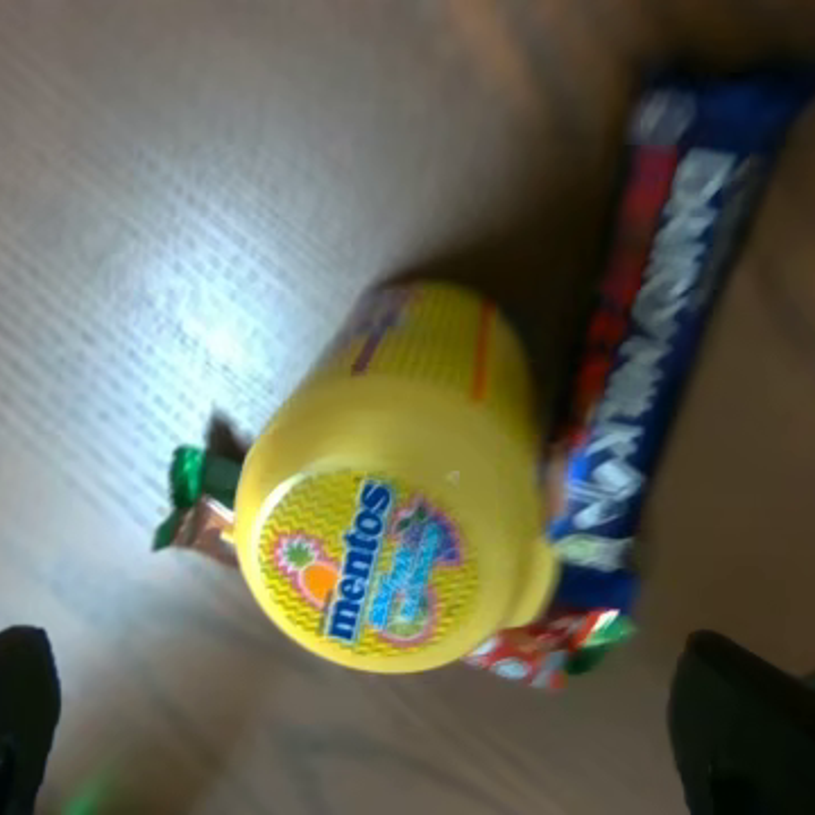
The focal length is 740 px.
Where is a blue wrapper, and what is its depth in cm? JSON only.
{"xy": [709, 121], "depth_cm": 15.4}
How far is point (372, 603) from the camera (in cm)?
12.7
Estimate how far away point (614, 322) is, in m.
0.174
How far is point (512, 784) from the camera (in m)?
0.266
